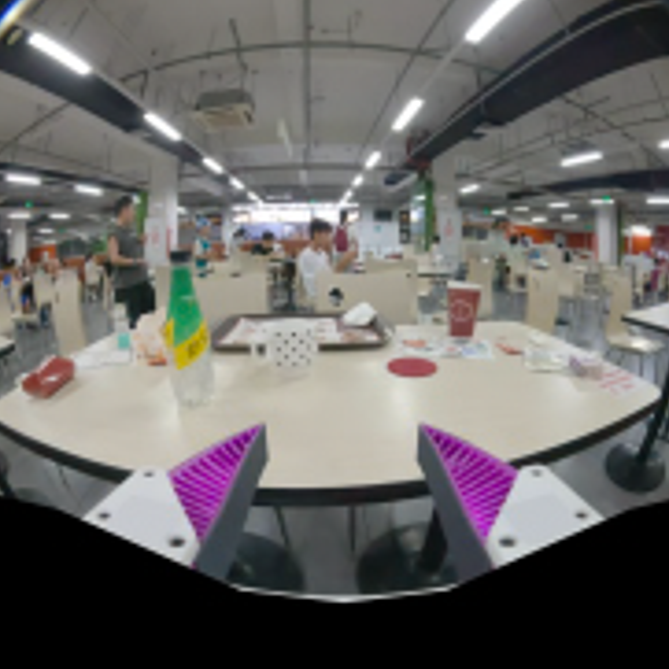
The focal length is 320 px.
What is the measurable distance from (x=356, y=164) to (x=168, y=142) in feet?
15.035

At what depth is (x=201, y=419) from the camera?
1.268 feet

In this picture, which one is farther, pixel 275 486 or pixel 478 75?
pixel 478 75

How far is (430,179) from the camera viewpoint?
673.0 centimetres

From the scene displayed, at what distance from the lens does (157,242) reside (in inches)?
257.19

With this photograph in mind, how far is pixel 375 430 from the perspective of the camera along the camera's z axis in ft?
1.220

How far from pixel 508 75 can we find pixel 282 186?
6.155 metres

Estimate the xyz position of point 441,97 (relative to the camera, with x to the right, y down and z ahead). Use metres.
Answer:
(1.753, -3.867, 4.036)

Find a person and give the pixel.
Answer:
[316, 267]

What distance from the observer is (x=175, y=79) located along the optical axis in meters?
3.110

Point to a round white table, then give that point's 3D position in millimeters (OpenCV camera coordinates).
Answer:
(319, 426), at (-18, 113, 382)

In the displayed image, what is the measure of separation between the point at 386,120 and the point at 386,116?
0.160 m

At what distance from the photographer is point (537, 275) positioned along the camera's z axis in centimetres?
156.3

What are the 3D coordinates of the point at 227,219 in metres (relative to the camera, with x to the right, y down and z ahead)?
(-2.654, -2.758, 7.257)

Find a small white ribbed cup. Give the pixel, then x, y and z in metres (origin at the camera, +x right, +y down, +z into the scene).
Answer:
(290,345), at (-0.070, 0.018, 0.505)

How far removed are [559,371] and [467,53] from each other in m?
4.415

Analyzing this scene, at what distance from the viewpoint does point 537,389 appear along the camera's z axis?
43.7cm

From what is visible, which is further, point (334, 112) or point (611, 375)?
point (334, 112)

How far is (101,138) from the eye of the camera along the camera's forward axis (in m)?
4.074

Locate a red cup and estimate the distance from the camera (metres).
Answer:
[463,312], 0.713 metres

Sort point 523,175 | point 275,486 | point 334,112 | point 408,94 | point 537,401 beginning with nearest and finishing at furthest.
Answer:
point 275,486 → point 537,401 → point 408,94 → point 334,112 → point 523,175
